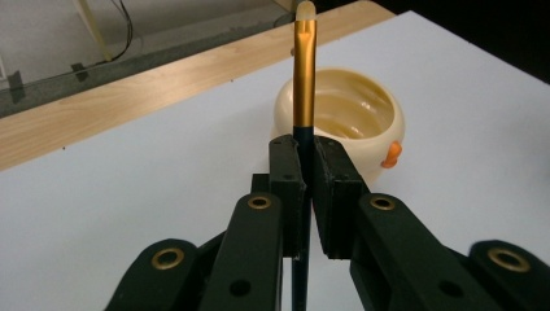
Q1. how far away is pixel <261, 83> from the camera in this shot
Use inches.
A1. 14.5 in

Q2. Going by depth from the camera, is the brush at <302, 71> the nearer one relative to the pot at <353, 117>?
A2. yep

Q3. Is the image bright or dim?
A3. The image is somewhat dim, with dark areas toward the upper right.

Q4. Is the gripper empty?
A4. No, it is holding a slim brush.

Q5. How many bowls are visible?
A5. One bowl.

